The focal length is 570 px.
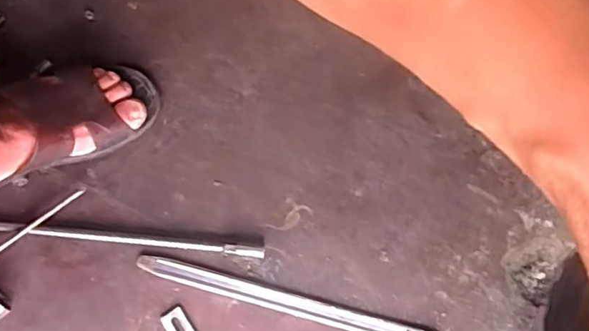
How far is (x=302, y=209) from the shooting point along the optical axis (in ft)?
1.842

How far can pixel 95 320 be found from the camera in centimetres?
51.7

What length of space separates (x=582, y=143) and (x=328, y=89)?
472 millimetres

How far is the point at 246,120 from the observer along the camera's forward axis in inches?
22.94

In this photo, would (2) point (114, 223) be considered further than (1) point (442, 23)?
Yes

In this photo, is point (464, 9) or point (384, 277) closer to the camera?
point (464, 9)

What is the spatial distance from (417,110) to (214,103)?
0.209 meters

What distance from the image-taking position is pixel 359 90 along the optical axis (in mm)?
601

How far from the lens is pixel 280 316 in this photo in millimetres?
528

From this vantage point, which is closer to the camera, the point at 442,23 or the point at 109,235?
the point at 442,23

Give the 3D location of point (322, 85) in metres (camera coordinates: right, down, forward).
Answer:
(0.029, -0.084, 0.602)

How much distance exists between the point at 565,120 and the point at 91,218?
0.481m

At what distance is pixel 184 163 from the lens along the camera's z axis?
56.4 centimetres

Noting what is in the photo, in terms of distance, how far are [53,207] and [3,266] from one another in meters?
0.069

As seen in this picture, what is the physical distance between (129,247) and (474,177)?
0.344m

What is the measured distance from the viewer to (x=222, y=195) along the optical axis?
0.559 m

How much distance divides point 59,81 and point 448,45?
18.55 inches

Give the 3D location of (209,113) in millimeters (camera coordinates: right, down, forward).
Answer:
(-88, -53, 581)

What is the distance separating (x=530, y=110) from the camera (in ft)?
0.473

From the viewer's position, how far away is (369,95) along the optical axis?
600mm

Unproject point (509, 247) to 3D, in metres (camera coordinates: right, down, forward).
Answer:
(0.208, 0.079, 0.562)
